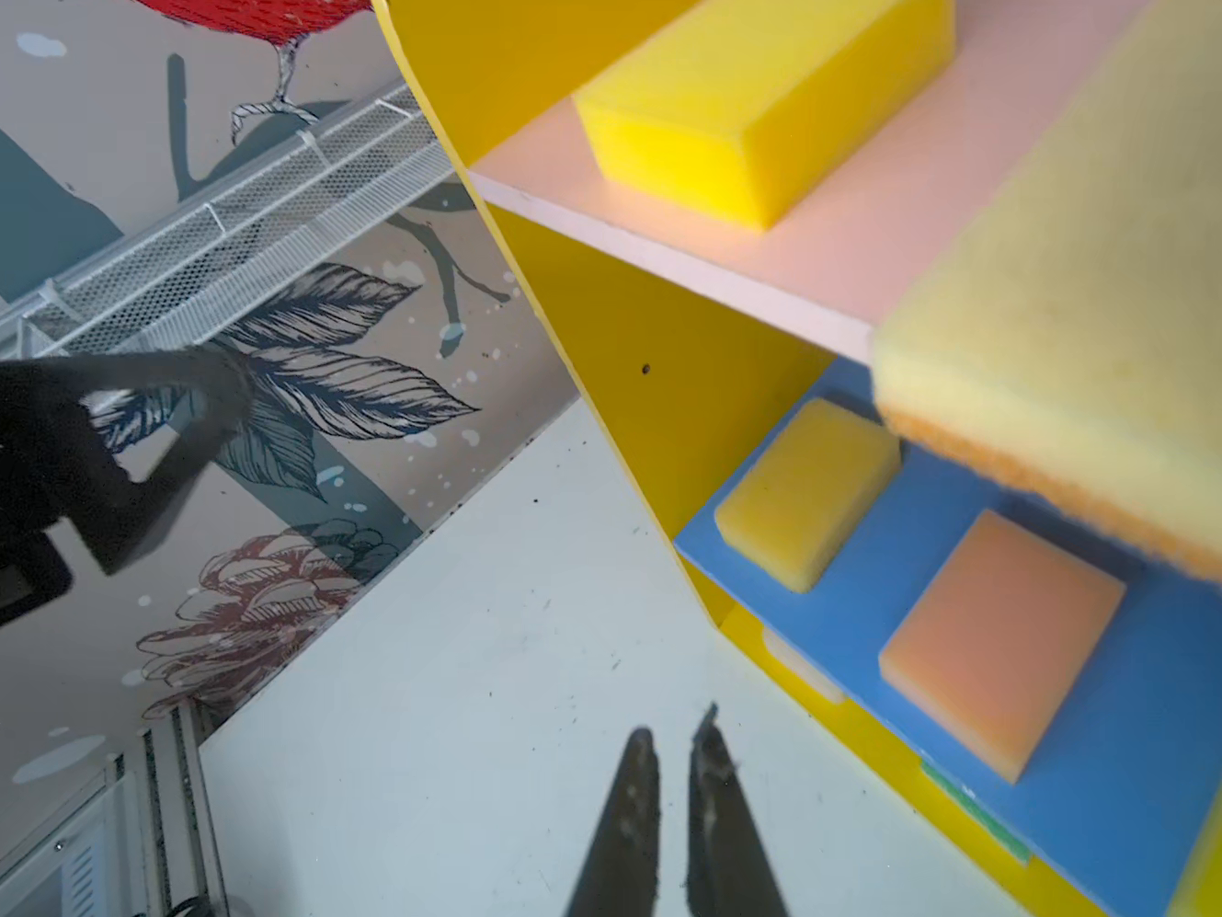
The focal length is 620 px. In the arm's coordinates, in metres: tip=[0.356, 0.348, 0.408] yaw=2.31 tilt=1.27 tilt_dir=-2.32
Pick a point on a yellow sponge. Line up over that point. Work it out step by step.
Yellow sponge: pixel (789, 515)
Going straight down, the gripper lands: below the picture
Error right in the picture: about 0.017 m
Error up in the picture: about 0.193 m
Picture right, in the arm's axes = (cos(yaw), sin(yaw)) = (cos(2.31), sin(2.31)) = (-0.674, 0.739)
Picture up, in the arm's axes = (-sin(yaw), cos(yaw)) = (-0.739, -0.674)
Move = error right * picture right + error up * picture up = 0.017 * (-0.674, 0.739) + 0.193 * (-0.739, -0.674) = (-0.154, -0.118) m
Goal = tip + move = (0.356, 0.348) + (-0.154, -0.118) = (0.202, 0.230) m
Distance to move = sqrt((-0.154)^2 + (-0.118)^2) = 0.194 m
Lined up to begin with (within 0.02 m)? 0.194 >= 0.02, so no
